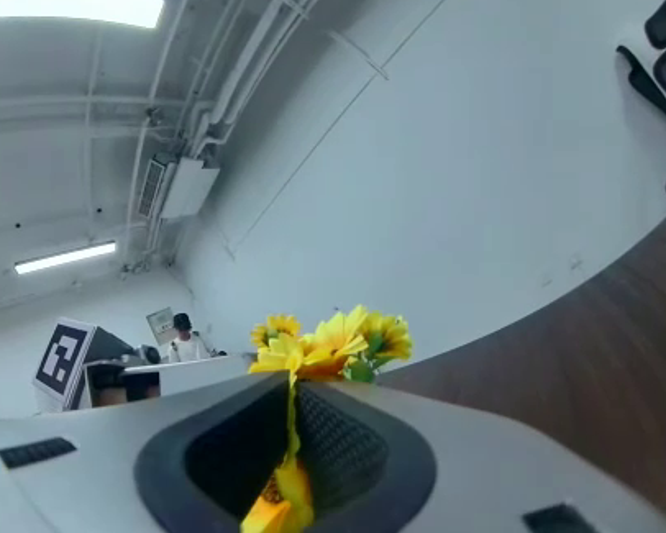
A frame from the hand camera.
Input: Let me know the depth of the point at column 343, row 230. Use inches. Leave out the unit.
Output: 78.4
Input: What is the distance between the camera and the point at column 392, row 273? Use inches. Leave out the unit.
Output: 74.0
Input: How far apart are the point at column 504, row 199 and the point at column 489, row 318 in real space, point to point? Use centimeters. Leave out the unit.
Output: 78.8
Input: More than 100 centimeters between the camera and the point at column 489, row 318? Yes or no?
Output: yes
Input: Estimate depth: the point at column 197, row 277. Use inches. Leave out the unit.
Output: 141.1
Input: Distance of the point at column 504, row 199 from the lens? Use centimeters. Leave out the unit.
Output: 133.7
